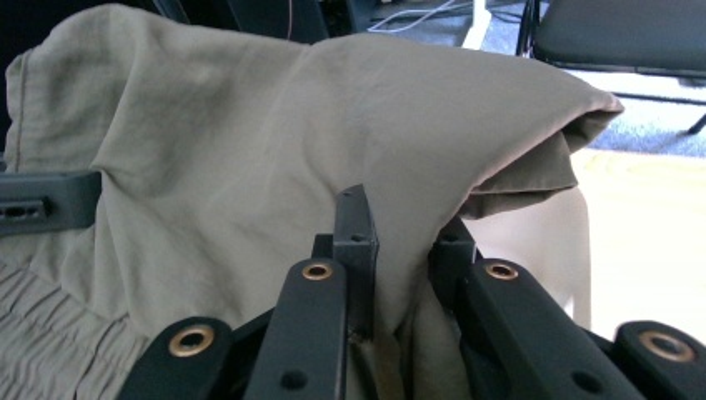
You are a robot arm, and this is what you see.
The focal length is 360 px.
Going by depth from the camera, is pixel <668, 115> the nearer one relative to the cloth at <275, 140>? (Y/N)
N
In this picture, how far from the camera is pixel <258, 150> (centimetres)? Digits only.
16.0
Distance of pixel <62, 324> from the lens (centimetres)? Digits only.
13.9
What's the camera depth reading for pixel <75, 150> (centimetres)? Digits only.
16.3
